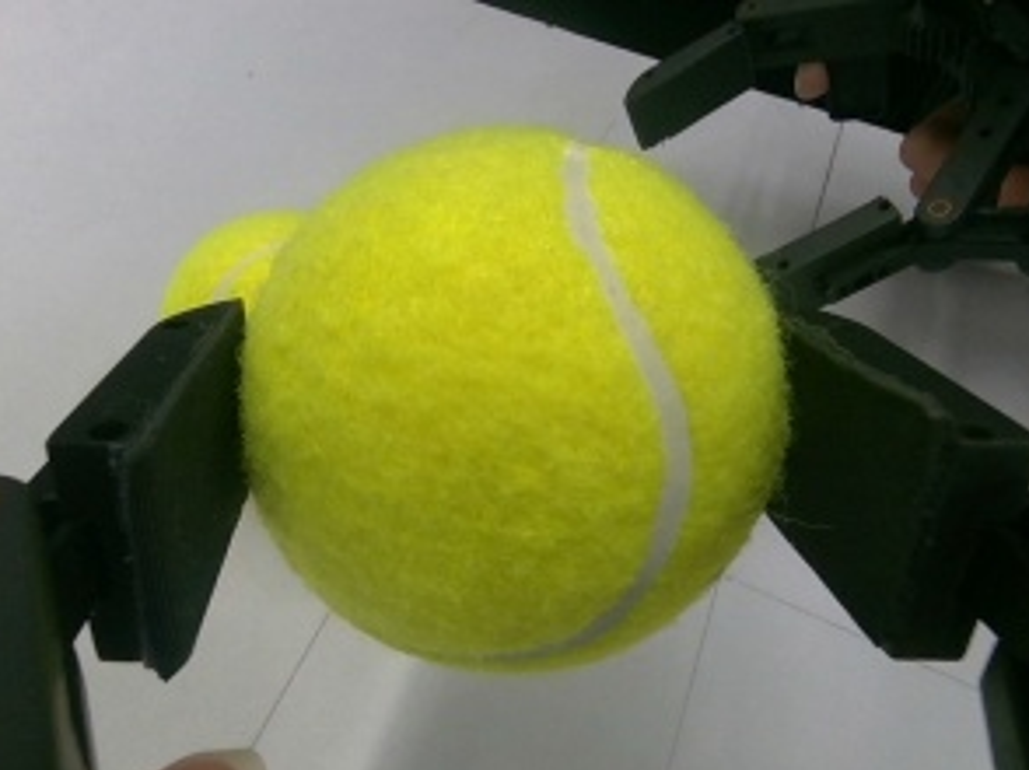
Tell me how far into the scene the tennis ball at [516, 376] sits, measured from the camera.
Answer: 78 mm
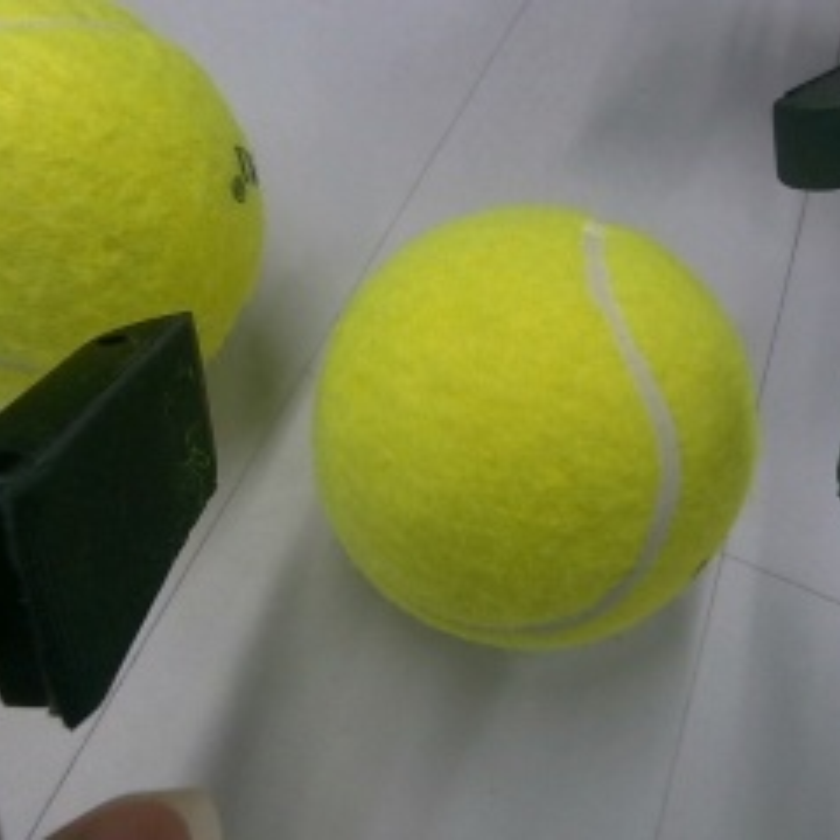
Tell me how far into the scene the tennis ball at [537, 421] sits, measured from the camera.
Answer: 89 mm
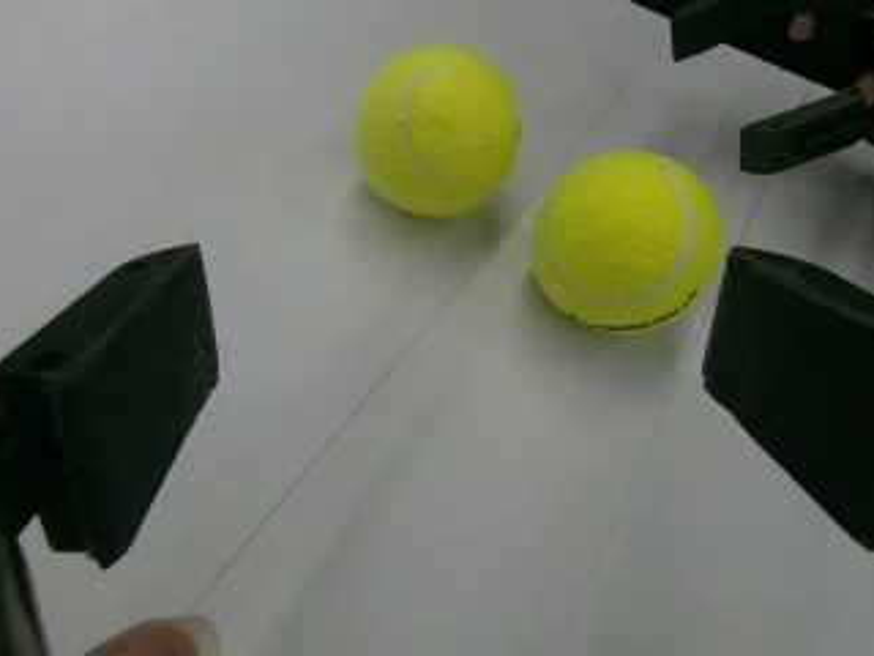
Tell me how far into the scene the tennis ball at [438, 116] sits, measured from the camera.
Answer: 209 mm
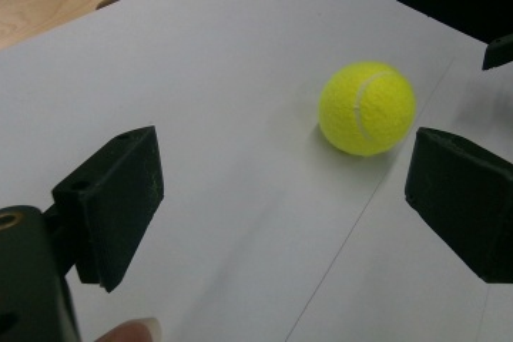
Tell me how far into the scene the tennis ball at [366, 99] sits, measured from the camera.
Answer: 194 mm
